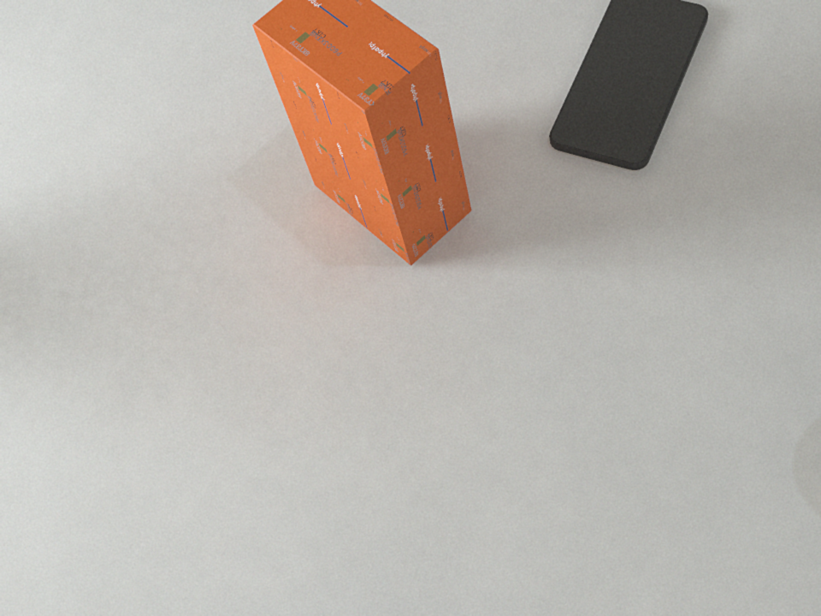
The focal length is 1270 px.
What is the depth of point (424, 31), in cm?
101.7
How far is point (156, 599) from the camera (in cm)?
82.5
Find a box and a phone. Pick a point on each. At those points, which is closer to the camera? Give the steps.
Box: pixel (369, 117), depth ≈ 76.4 cm
Phone: pixel (629, 81), depth ≈ 95.3 cm
Depths: 76.4 < 95.3
Closer to the camera: box
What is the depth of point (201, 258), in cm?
94.6
